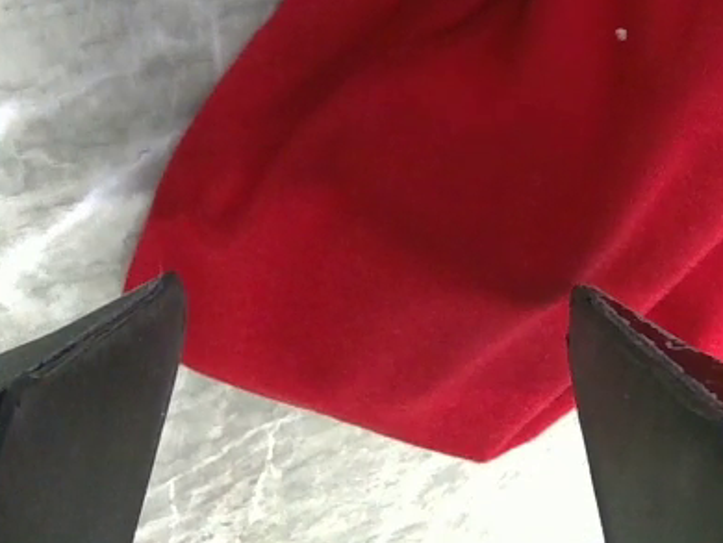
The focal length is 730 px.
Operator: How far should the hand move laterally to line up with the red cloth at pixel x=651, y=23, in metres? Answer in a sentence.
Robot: The side offset from the fingertips to the red cloth at pixel x=651, y=23 works out to 0.054 metres right.
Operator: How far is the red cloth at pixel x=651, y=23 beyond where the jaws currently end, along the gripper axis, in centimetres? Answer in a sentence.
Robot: Depth-wise, along the approach, the red cloth at pixel x=651, y=23 lies in front of the fingers by 3.8 centimetres.
